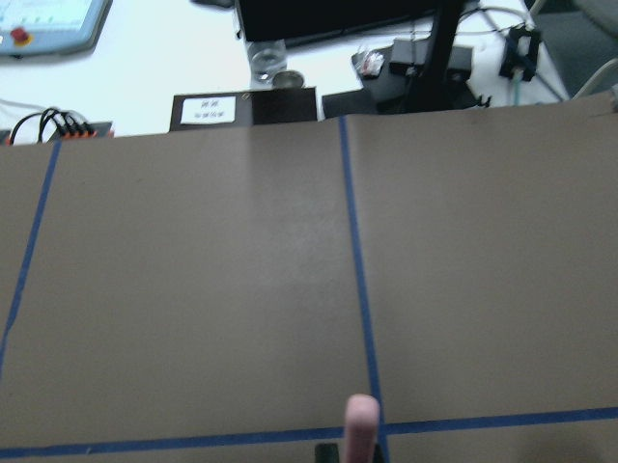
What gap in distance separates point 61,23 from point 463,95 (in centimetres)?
77.8

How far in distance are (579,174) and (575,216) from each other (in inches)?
2.57

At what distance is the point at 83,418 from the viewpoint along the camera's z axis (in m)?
0.45

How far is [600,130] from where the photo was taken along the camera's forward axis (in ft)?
1.96

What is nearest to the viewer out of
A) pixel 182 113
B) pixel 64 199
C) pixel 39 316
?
pixel 39 316

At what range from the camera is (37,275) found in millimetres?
531

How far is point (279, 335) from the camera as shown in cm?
48.7

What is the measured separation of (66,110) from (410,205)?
2.059ft

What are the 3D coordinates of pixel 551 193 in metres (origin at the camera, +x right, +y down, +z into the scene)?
(0.301, -0.046, 0.557)

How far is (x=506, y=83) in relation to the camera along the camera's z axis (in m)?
0.78

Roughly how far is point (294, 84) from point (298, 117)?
0.09 m

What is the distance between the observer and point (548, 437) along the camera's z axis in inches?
16.86

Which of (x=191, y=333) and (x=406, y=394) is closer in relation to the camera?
(x=406, y=394)

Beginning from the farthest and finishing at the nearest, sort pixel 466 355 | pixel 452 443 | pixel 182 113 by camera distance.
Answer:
1. pixel 182 113
2. pixel 466 355
3. pixel 452 443

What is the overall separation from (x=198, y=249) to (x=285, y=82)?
0.35 m

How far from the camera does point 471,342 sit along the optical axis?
0.47 meters

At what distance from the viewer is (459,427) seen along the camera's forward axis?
0.44 metres

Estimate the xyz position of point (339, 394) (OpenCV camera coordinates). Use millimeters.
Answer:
(30, 168, 455)

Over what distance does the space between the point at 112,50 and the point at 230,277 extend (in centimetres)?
59.8

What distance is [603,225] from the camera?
53.3 cm

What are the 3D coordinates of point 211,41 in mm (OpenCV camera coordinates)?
(-188, -361, 856)

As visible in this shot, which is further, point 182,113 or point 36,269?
point 182,113

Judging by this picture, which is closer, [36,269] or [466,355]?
[466,355]
